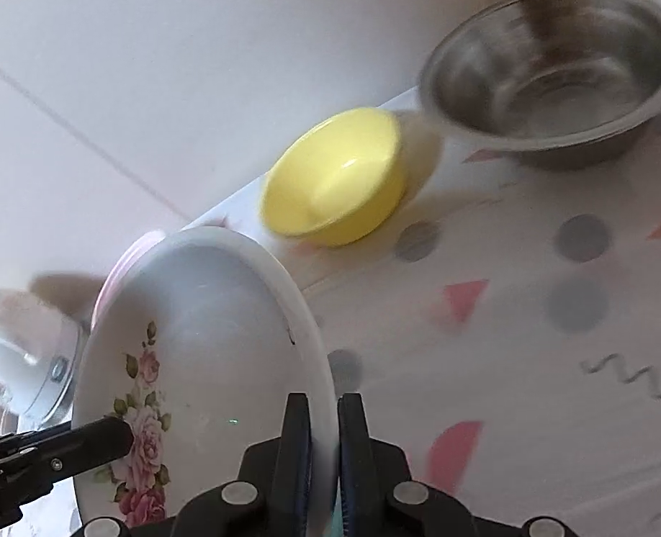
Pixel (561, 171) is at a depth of 9.3 inches.
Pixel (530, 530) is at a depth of 2.5 inches.
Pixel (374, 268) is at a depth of 11.3 inches.
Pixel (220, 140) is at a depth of 16.4 inches.
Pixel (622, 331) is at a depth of 6.8 inches.
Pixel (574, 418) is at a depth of 6.6 inches.
